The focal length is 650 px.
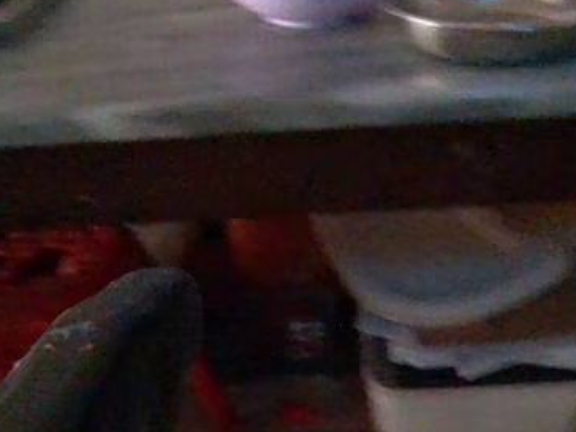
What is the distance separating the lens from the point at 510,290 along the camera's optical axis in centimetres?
78.8

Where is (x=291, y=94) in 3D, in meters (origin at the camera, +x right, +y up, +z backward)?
(0.003, 0.066, -0.363)

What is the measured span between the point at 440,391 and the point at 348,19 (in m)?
0.523

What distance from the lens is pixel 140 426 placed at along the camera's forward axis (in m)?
0.077

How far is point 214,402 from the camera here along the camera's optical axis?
0.908 meters

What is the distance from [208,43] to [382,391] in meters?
0.516

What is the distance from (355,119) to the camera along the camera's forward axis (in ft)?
1.102

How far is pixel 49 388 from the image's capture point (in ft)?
0.219

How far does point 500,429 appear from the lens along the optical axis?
0.836 m

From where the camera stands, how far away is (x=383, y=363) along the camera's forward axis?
811 mm

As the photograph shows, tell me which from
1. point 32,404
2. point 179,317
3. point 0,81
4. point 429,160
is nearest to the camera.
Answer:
point 32,404

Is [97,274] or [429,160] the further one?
[97,274]

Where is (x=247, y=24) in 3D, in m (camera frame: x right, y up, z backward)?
(-0.027, 0.131, -0.461)

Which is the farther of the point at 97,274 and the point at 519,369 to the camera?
the point at 519,369

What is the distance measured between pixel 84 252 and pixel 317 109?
415 millimetres

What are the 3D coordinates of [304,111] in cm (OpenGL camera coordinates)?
(0.9, 5.4, -34.7)

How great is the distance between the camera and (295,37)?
424 mm

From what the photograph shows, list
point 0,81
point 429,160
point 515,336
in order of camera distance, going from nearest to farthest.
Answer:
point 429,160 < point 0,81 < point 515,336

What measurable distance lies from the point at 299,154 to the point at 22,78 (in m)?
0.205

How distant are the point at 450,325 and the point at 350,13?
49.1cm

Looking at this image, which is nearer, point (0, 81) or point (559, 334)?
point (0, 81)

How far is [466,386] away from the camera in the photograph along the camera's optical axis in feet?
2.570

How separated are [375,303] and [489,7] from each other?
1.565 feet
